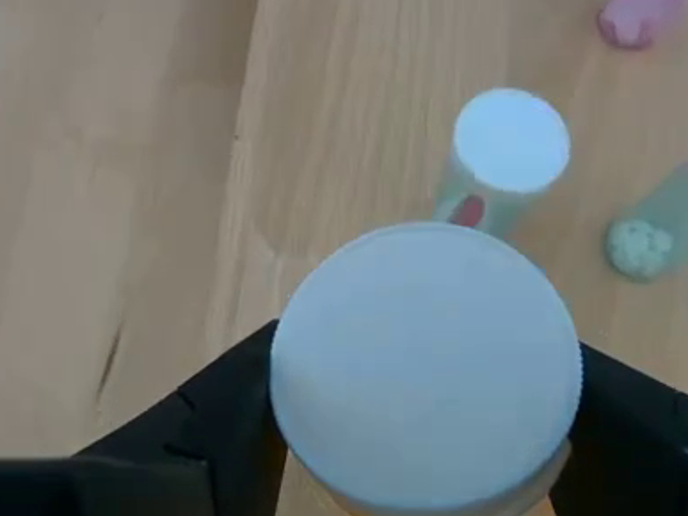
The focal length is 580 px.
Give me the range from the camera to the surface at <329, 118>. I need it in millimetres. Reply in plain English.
199 mm, roughly.
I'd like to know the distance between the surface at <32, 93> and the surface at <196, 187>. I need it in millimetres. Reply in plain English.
Just about 87 mm.
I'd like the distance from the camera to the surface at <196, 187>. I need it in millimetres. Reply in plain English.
Roughly 239 mm from the viewpoint.
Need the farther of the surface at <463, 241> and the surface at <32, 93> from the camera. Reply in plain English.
The surface at <32, 93> is further.
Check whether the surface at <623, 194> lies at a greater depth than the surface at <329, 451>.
Yes
